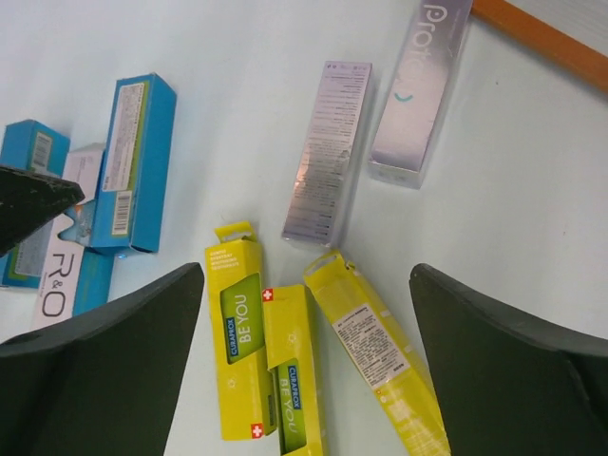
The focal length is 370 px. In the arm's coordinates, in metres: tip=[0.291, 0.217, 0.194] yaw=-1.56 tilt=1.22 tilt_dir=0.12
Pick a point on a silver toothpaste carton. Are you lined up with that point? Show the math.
Silver toothpaste carton: pixel (400, 149)
Where the gripper would land if it went straight down: (363, 307)
Gap right in the image ≈ 0.037 m
Gap up in the image ≈ 0.122 m
Image right, in the arm's axes = (cos(yaw), sin(yaw)) = (cos(-1.56), sin(-1.56)) = (0.011, -1.000)
Image up, in the arm's axes = (-sin(yaw), cos(yaw)) = (1.000, 0.011)
Move = gap right · image right + gap up · image up = 0.037 · (0.011, -1.000) + 0.122 · (1.000, 0.011) = (0.122, -0.036) m
New position = tip + move = (0.291, 0.217) + (0.122, -0.036) = (0.413, 0.181) m
Length of the move = √(0.122² + (-0.036)²) = 0.127 m
Lined up (within 0.02 m)? 0.127 ≥ 0.02, so no
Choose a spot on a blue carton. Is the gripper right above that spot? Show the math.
Blue carton: pixel (136, 161)
Where the gripper would land if it went straight down: (363, 307)
Gap right in the image ≈ -0.213 m
Gap up in the image ≈ 0.147 m
Image right, in the arm's axes = (cos(yaw), sin(yaw)) = (cos(-1.56), sin(-1.56)) = (0.011, -1.000)
Image up, in the arm's axes = (-sin(yaw), cos(yaw)) = (1.000, 0.011)
Move = gap right · image right + gap up · image up = -0.213 · (0.011, -1.000) + 0.147 · (1.000, 0.011) = (0.145, 0.215) m
New position = tip + move = (0.291, 0.217) + (0.145, 0.215) = (0.436, 0.432) m
Length of the move = √(0.145² + 0.215²) = 0.259 m
Lined up (within 0.02 m)? 0.259 ≥ 0.02, so no
